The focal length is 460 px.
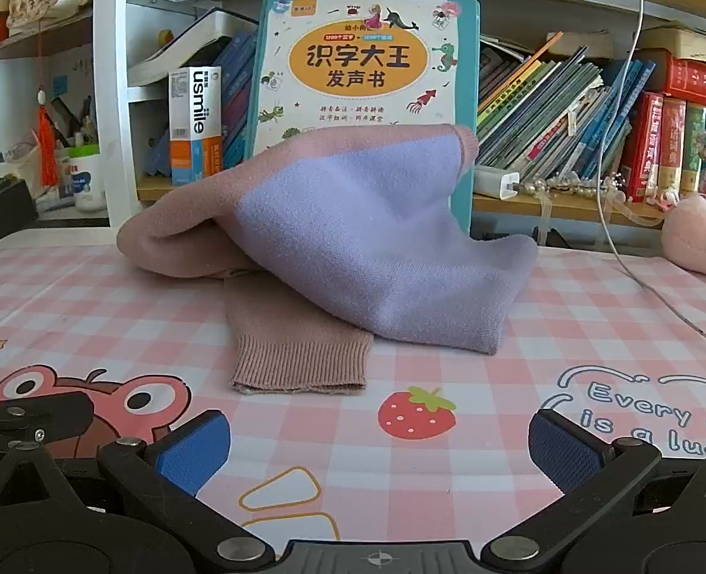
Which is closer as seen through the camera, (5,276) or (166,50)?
(5,276)

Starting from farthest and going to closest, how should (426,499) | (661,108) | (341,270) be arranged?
(661,108)
(341,270)
(426,499)

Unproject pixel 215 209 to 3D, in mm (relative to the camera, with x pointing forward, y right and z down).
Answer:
(280, -86, -48)

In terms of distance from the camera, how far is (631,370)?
0.247m

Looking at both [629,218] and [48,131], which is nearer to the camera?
[629,218]

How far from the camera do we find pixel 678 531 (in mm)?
47

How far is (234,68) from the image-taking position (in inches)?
20.86

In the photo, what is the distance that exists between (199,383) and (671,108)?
1.972 feet

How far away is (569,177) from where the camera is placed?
0.501 m

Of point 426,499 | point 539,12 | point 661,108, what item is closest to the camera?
point 426,499

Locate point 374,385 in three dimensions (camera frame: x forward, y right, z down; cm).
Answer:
(23.5, 1.1, 5.0)

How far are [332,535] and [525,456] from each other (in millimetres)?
93

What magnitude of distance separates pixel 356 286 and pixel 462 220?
0.229 meters

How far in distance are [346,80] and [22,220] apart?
52.3 centimetres

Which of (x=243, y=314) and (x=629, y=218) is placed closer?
(x=243, y=314)

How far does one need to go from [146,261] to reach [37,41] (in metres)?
0.598

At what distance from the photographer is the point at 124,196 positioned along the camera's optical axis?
1.712 feet

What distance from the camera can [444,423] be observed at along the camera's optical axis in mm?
208

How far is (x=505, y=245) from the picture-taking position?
15.11 inches

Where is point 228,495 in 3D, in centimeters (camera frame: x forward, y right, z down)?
(16.6, -5.0, 8.1)

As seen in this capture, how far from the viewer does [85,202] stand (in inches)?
23.56

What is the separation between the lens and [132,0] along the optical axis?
470 mm

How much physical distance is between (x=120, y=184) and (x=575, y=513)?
1.907 feet
